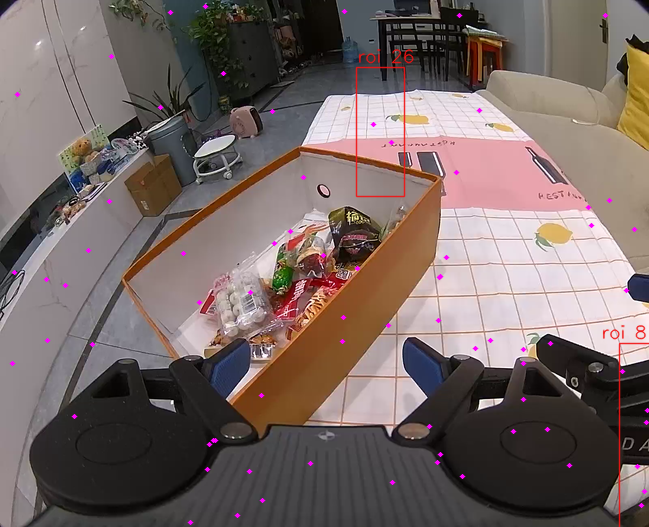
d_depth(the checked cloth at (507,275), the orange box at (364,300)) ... 8.8 cm.
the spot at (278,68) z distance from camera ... 348.7 cm.
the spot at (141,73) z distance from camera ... 153.1 cm.
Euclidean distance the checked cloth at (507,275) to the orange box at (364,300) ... 21.6 cm.
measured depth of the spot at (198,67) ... 219.1 cm.
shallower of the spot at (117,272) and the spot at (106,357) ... The spot at (106,357).
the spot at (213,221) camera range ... 34.5 cm.
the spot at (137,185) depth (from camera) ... 132.7 cm.
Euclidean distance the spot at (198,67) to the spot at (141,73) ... 83.6 cm.
